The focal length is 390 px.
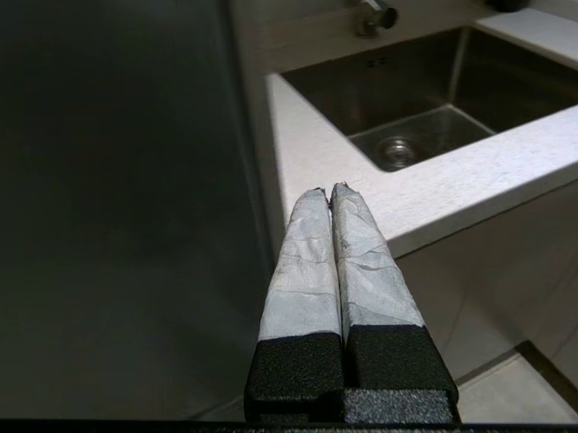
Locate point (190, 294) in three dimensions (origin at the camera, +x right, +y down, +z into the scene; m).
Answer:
(-0.062, 0.049, 0.245)

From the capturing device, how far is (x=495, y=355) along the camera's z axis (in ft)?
3.485

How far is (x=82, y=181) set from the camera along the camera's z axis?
0.564ft

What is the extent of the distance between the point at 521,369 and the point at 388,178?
3.374ft

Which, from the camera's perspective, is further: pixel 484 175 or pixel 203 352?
pixel 484 175

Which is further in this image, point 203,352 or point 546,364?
point 546,364

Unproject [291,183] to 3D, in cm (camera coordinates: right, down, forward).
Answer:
(0.4, -4.4, 52.0)

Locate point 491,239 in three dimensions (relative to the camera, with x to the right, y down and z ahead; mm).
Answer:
(302, 35, 575)

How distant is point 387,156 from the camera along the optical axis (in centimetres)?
91.1

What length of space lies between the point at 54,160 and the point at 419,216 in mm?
387

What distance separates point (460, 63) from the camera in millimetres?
960

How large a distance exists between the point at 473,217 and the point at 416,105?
0.595 m

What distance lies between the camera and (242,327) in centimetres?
29.3

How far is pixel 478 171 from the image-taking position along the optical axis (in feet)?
1.681

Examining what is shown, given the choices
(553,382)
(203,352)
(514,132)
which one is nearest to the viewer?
(203,352)

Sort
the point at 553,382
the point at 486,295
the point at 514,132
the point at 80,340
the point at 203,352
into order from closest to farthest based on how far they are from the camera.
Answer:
the point at 80,340
the point at 203,352
the point at 514,132
the point at 486,295
the point at 553,382

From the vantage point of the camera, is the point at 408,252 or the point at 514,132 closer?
the point at 408,252

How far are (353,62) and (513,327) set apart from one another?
2.435 feet

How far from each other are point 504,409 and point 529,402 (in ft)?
0.263

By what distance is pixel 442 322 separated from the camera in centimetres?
71.1

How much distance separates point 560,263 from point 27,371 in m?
0.898

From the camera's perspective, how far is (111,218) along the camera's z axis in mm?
187

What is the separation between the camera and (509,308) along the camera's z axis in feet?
2.723
